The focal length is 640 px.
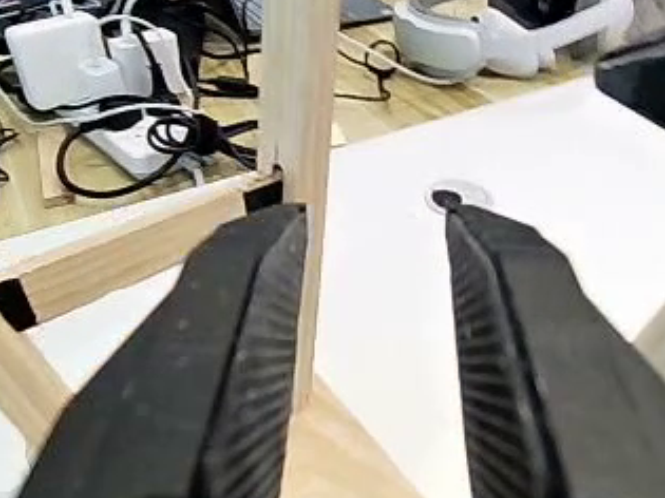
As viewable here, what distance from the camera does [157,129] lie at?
1.666 ft

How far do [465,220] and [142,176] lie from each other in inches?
17.67

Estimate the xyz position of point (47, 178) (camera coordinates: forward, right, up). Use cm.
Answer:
(52.1, -22.4, 5.7)

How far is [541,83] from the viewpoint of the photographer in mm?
663

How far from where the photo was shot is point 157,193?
1.643ft

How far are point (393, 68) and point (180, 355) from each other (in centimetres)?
66.3

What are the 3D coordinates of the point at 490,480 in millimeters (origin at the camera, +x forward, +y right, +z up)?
(67, 17, -24)

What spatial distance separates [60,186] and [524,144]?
391 mm

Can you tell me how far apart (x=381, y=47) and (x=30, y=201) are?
419 mm

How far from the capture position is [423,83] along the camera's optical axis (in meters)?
0.668

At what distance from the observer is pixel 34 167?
0.533 m

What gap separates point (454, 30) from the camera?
65.0cm

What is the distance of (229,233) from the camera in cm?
8.4

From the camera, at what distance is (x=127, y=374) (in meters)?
0.064

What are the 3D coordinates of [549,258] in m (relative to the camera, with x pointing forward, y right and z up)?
(0.074, 0.026, -0.001)

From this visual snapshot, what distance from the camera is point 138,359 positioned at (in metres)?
0.065
